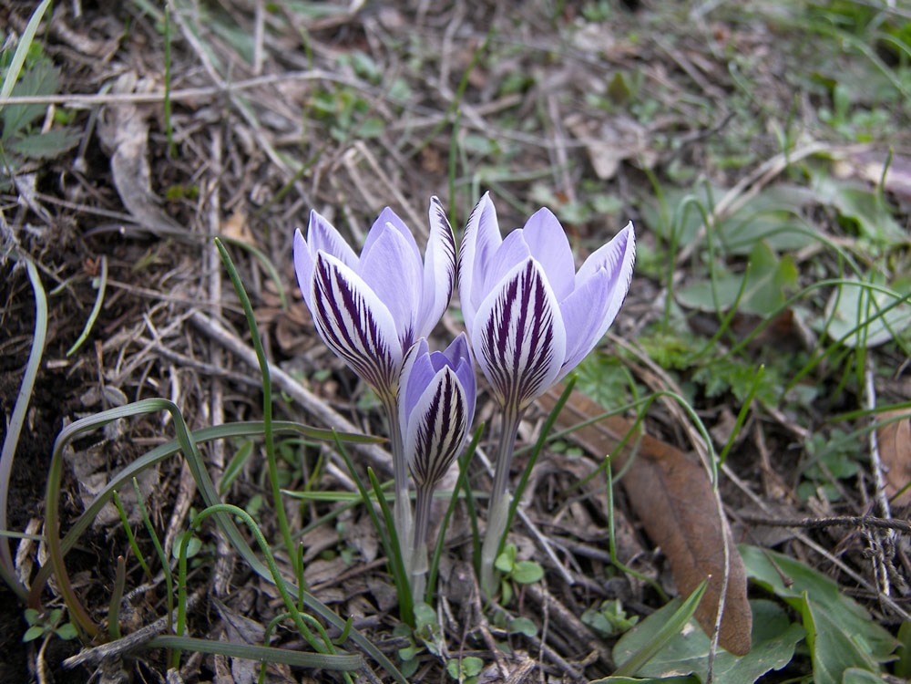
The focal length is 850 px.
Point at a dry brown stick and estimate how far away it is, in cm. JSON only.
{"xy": [294, 389], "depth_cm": 24.6}
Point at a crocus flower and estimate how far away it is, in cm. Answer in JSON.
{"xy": [532, 322], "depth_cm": 16.6}
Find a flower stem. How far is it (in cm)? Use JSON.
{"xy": [499, 498], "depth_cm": 19.8}
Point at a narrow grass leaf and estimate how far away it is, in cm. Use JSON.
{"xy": [261, 652], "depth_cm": 18.0}
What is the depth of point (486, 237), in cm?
17.7
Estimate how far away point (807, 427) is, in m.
0.27
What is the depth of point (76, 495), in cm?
21.1
